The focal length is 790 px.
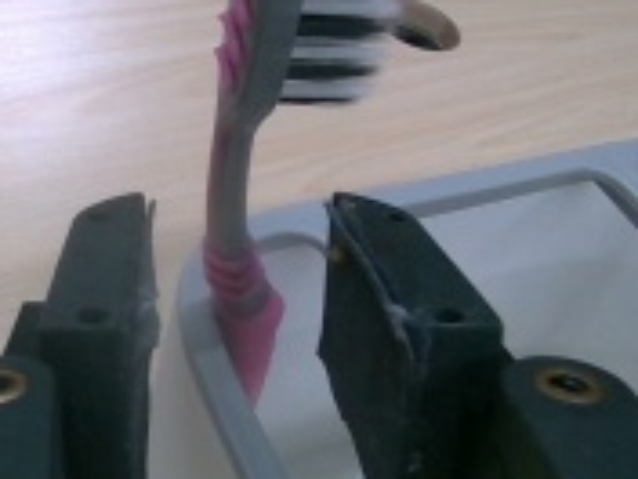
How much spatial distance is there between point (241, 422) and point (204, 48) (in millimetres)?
281

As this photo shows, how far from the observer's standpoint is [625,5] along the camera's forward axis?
0.547 metres

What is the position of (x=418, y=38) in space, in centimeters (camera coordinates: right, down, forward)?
(5.4, -11.3, 45.6)

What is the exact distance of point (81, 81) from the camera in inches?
12.75

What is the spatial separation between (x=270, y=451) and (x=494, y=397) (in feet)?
0.152

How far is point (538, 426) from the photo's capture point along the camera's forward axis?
7.0 cm

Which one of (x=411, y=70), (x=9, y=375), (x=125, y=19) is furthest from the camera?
(x=411, y=70)

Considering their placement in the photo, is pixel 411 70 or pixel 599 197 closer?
pixel 599 197

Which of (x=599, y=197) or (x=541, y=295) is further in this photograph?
(x=541, y=295)

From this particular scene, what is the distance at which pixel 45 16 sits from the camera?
0.346 metres

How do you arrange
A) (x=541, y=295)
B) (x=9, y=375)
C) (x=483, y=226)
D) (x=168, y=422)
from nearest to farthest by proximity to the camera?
1. (x=9, y=375)
2. (x=168, y=422)
3. (x=483, y=226)
4. (x=541, y=295)

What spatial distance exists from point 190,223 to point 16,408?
0.231 m

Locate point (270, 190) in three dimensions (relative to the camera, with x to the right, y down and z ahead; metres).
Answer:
(-0.021, -0.020, 0.319)

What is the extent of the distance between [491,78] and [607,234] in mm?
246

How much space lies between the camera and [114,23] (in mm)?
359

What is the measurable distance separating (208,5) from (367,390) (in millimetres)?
339

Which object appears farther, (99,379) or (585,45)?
(585,45)

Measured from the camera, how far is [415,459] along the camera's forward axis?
8.2cm

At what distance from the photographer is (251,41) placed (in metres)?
0.089

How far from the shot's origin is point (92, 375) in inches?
2.84

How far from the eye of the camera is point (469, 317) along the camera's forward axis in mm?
81

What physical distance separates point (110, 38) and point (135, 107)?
0.049m

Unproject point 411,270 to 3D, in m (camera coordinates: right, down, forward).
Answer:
(0.010, 0.003, 0.091)
